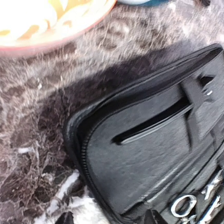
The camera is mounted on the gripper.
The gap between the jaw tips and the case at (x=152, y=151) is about 61mm.
